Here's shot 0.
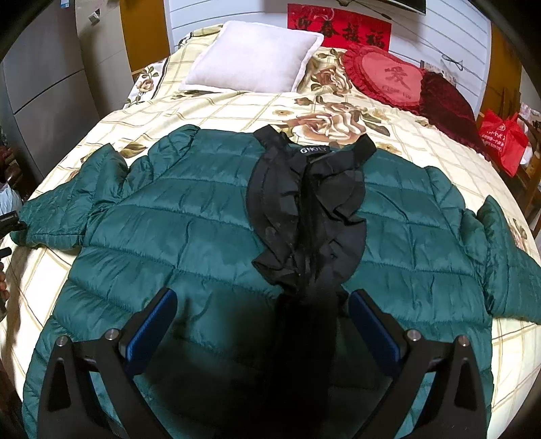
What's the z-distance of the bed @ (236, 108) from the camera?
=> 0.425 m
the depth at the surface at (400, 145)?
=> 0.323 m
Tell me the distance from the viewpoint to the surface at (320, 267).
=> 0.141 m
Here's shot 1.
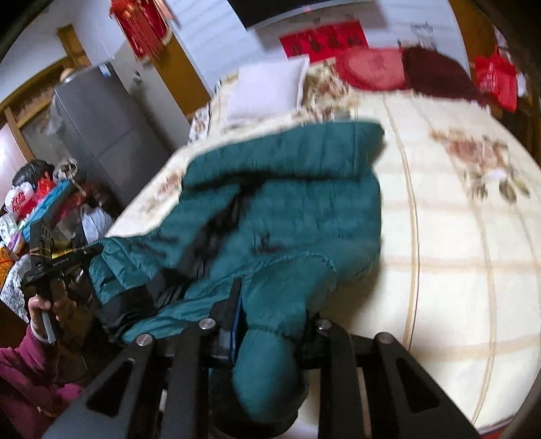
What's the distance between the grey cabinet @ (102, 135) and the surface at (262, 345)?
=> 1.635 m
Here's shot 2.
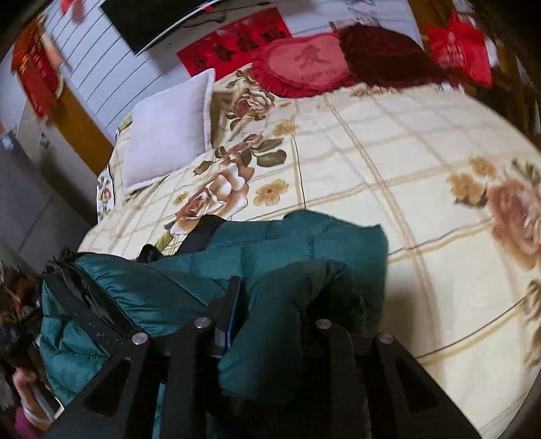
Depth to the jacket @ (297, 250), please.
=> 0.162 m
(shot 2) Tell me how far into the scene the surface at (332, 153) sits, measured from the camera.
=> 0.293 m
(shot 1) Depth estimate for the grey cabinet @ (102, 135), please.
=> 1.016 m
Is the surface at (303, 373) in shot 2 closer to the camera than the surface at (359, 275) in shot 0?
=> yep
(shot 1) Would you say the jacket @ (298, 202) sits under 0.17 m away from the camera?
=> nope
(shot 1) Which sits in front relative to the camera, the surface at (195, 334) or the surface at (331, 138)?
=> the surface at (195, 334)
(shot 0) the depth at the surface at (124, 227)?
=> 0.169 m
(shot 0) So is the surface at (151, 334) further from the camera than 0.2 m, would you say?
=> nope
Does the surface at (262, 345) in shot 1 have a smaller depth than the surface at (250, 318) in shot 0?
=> yep
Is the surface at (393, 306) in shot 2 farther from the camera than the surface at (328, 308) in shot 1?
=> nope
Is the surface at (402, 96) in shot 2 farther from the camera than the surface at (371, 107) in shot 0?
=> nope
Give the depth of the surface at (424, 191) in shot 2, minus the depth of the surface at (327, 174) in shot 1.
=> -0.114 m
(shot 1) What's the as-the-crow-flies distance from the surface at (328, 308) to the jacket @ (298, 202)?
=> 0.156 m
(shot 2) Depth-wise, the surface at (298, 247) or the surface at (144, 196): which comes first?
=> the surface at (298, 247)
